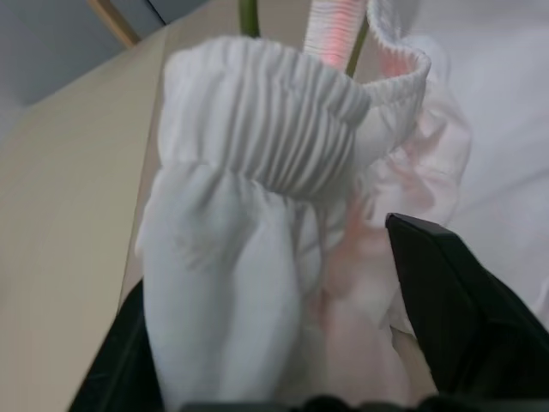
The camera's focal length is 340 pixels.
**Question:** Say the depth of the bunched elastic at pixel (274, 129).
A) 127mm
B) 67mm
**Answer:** B

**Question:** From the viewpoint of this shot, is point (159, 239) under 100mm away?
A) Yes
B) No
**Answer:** A

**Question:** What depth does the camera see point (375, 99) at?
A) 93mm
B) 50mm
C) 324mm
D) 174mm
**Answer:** A

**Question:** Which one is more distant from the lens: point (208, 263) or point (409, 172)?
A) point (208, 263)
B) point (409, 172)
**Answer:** B

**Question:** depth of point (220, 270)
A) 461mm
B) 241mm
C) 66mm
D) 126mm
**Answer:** C

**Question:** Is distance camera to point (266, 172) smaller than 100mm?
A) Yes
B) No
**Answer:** A

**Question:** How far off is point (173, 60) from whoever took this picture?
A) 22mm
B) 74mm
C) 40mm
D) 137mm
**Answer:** B

